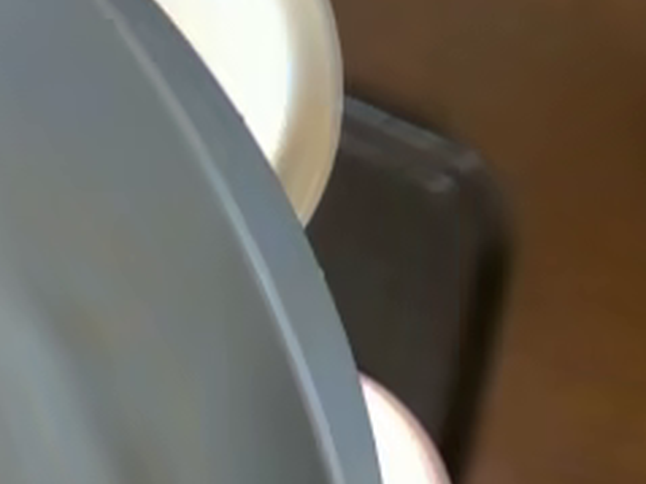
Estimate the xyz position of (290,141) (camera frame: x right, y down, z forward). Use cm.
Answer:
(-1.2, -3.9, 35.4)

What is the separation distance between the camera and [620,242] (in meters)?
0.471

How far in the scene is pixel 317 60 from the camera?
1.148 ft

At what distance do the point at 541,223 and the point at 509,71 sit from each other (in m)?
0.077

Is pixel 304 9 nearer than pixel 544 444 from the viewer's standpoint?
Yes

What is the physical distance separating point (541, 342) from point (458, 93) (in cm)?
13.1

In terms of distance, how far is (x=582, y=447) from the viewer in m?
0.448

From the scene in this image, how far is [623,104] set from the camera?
0.479 m

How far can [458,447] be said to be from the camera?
410mm

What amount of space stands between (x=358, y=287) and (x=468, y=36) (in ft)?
0.454

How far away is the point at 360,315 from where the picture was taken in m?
0.393

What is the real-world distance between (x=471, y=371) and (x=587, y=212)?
11.3 cm

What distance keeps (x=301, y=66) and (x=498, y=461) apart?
0.212 m

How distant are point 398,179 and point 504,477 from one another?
155 mm

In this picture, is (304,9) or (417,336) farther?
(417,336)

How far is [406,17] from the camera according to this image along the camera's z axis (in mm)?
418

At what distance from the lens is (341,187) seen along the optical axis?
15.51 inches

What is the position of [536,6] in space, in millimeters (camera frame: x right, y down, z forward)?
(110, -119, 455)

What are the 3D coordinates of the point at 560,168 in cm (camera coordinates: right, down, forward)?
(12.4, -3.7, 45.5)

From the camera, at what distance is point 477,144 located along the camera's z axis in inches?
16.81
